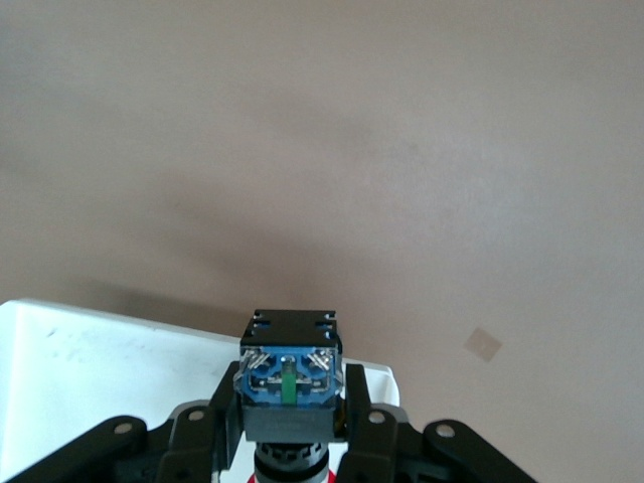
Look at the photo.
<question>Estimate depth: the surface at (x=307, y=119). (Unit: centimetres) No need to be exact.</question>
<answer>Around 37 cm.</answer>
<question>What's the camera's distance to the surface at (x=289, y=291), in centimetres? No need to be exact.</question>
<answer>Around 39 cm.</answer>
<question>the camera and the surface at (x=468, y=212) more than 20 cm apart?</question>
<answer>Yes.</answer>
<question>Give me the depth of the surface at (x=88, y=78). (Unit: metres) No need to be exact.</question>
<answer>Around 0.38 m.</answer>
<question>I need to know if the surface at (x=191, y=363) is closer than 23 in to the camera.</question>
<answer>Yes.</answer>
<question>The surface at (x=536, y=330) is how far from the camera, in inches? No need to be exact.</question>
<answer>Around 14 in.</answer>
